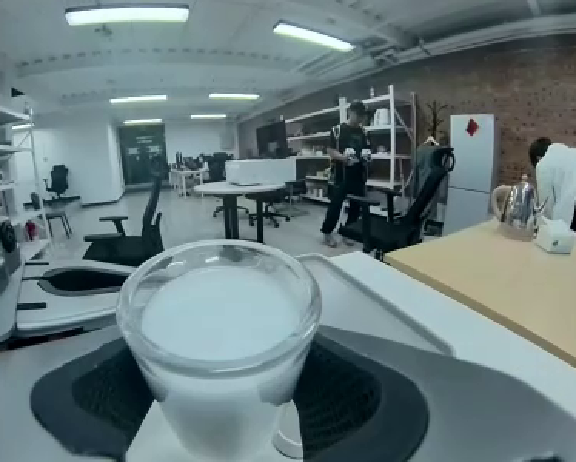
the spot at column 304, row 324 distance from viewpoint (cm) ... 8.6
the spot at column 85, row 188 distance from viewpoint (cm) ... 461.2
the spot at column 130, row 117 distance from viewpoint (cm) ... 455.2
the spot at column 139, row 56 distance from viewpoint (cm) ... 247.1
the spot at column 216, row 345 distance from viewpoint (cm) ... 7.6
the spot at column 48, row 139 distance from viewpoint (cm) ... 364.1
